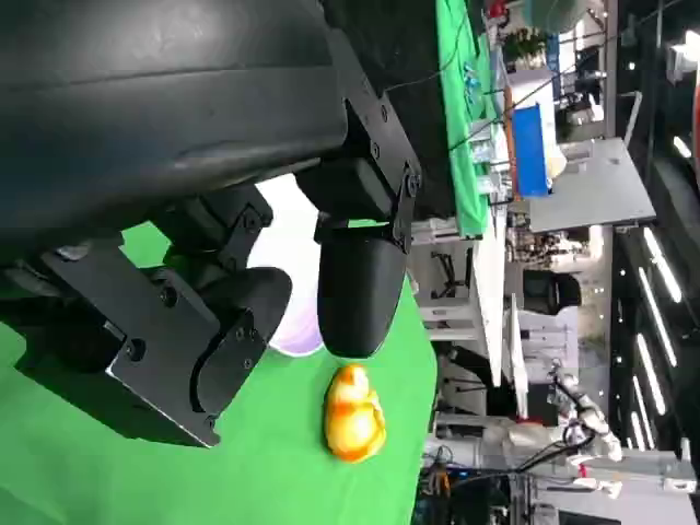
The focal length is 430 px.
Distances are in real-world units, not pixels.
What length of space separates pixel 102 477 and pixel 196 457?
0.069 meters

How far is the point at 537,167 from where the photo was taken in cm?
110.7

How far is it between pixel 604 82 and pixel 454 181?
15.254ft

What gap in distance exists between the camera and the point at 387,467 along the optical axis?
23.69 inches

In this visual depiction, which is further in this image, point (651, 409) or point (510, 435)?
point (651, 409)

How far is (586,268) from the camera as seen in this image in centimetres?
455.3

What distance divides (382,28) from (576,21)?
2.789 feet

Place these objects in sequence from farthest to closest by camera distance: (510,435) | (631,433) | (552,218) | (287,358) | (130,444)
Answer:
1. (631,433)
2. (510,435)
3. (552,218)
4. (287,358)
5. (130,444)

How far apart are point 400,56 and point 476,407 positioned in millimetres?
3079

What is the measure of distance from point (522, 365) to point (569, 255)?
2091 millimetres

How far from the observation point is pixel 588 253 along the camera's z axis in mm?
4292

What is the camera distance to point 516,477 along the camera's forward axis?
2.618m

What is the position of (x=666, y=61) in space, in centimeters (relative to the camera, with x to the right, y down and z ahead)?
(360.8, -236.2, 494.4)

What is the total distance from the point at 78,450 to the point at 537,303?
343.4 centimetres

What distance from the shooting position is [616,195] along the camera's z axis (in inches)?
53.68

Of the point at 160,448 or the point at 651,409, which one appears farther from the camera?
the point at 651,409

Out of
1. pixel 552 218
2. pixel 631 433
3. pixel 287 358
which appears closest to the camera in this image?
pixel 287 358

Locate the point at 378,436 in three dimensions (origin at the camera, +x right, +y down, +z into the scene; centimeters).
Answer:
(2.5, 18.8, 46.7)

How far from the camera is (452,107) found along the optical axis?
997 mm

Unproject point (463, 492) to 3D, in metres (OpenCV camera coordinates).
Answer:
(0.669, 1.433, 2.669)

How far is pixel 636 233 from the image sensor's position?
4722mm

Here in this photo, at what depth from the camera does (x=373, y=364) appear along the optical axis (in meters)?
0.592

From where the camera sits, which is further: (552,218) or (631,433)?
(631,433)
